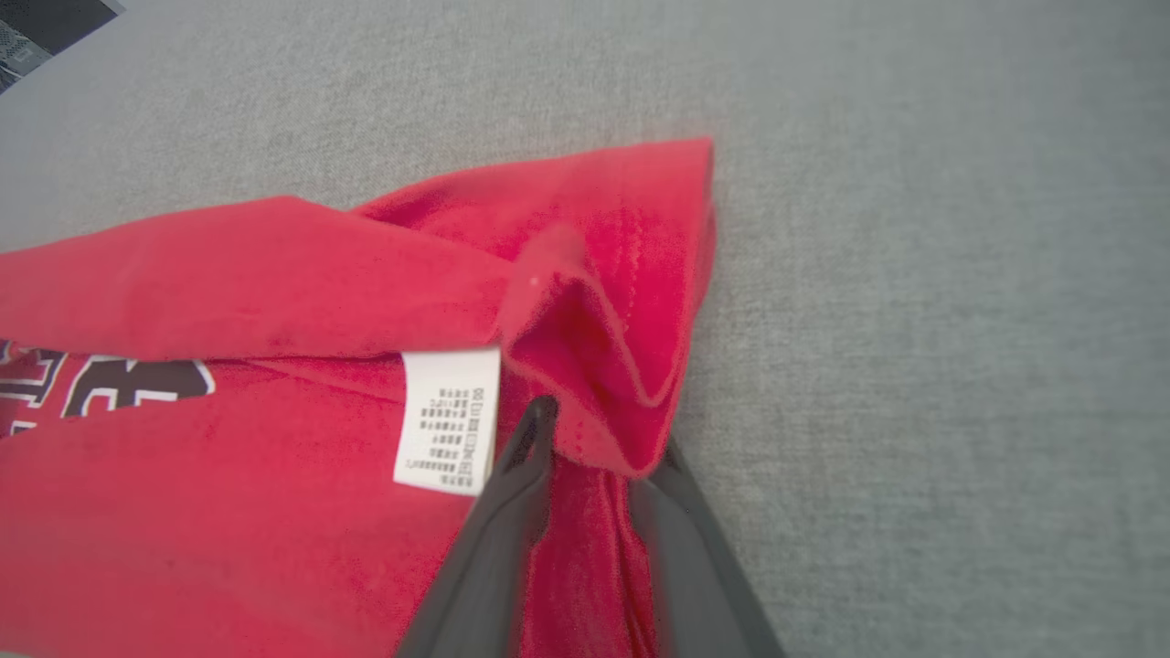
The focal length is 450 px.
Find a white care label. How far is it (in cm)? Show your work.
Location: (448, 421)
Endpoints: (442, 491), (452, 352)
Apparent span = √((452 - 442)² + (491 - 352)²) = 139 px
True span ≈ 3.0 cm
Depth = focal length · true span / apparent span = 450 · 3.0 / 139 = 9.7 cm
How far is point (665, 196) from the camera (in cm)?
9.1
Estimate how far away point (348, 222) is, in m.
0.109
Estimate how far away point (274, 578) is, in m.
0.103
